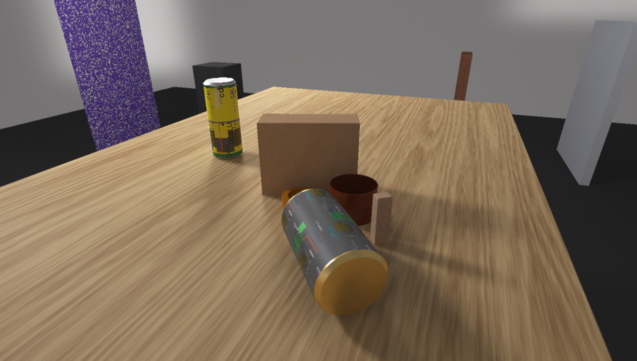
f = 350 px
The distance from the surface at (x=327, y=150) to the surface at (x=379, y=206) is 5 inches.
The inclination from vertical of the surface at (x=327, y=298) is 0°.
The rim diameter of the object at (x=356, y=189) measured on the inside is 2 inches.
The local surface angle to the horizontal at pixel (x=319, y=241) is 35°.
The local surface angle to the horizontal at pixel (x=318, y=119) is 1°.
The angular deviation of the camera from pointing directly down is 65°.
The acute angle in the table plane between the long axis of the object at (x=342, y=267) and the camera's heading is 19°.
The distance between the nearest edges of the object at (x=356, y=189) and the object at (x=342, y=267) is 1 inch.
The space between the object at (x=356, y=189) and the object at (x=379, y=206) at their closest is 1 inch.
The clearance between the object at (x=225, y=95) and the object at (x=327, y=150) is 5 inches.
